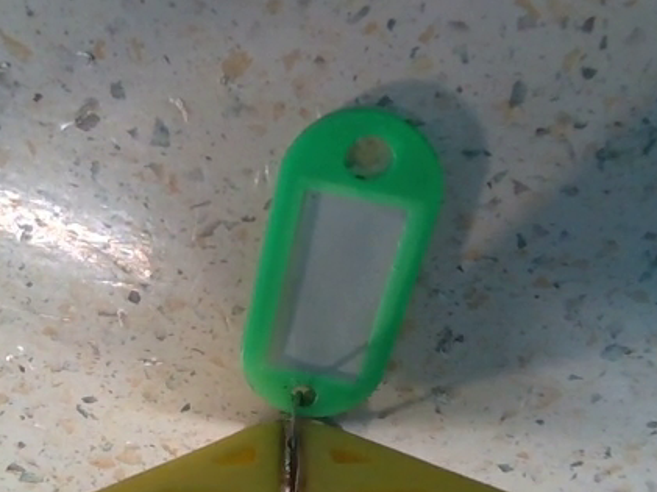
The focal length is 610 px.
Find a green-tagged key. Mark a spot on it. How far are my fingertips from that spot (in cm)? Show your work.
Where the fingertips would meet: pixel (292, 455), depth ≈ 9.3 cm
Green-tagged key: pixel (359, 191), depth ≈ 8.1 cm
Ahead = object depth − fingertip depth = 8.1 − 9.3 = -1.2 cm
Right of the fingertips ≈ 0.9 cm
Down from the fingertips ≈ -3.9 cm
Total distance = √(ahead² + right² + down²) = √((-1.2)² + 0.9² + (-3.9)²) = 4.2 cm
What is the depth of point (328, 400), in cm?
9.5
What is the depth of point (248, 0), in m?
0.073
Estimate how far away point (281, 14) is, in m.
0.074
